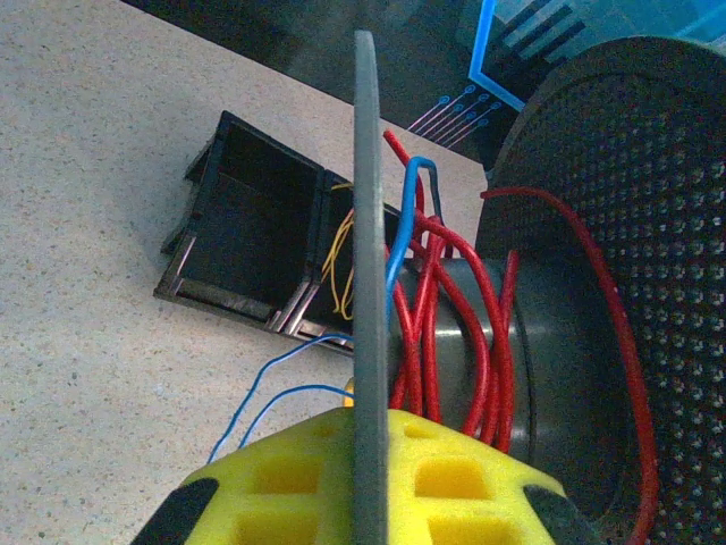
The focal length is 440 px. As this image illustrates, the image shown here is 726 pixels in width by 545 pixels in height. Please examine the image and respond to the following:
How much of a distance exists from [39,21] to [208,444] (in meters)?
0.422

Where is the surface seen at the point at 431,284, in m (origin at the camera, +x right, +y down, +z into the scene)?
(0.018, 0.003, 0.115)

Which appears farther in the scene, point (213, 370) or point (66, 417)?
point (213, 370)

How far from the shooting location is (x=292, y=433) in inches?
3.07

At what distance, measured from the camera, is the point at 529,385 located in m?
0.114

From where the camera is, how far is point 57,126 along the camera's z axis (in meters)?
0.389

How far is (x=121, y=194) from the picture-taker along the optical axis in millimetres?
407

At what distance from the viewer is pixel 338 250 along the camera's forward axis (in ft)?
1.588

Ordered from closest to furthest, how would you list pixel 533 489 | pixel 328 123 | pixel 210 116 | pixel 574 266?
pixel 533 489, pixel 574 266, pixel 210 116, pixel 328 123

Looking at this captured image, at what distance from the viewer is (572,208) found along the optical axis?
132mm

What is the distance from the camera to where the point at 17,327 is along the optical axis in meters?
0.323

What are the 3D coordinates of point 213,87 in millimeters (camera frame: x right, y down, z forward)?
(-178, -219, 522)

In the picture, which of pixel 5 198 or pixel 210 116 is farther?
pixel 210 116

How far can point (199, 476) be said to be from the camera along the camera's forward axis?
6.5 cm

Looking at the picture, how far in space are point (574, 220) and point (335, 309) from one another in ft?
1.191

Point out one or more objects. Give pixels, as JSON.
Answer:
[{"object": "red cable", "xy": [477, 342]}, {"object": "yellow-orange cable", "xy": [334, 252]}, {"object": "blue cable", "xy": [273, 361]}]

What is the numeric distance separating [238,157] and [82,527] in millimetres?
343

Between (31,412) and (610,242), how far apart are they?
0.376 meters
